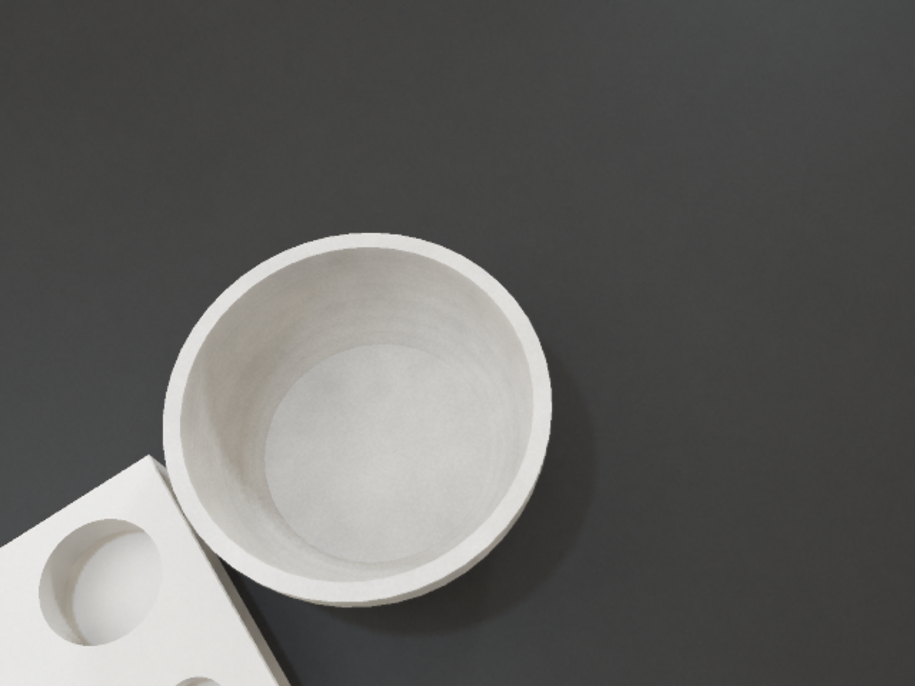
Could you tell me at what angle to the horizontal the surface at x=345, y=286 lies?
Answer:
about 77°
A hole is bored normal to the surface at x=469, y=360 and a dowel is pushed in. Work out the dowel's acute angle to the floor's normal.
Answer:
about 57°
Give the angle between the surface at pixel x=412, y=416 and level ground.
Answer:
about 0°
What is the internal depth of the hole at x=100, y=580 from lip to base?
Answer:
about 1.5 centimeters
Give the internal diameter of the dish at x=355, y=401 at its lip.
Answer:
about 9.6 centimeters
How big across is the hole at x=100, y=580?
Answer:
about 3.5 centimeters
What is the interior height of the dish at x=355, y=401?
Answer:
about 4.1 centimeters
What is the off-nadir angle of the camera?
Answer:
about 24°
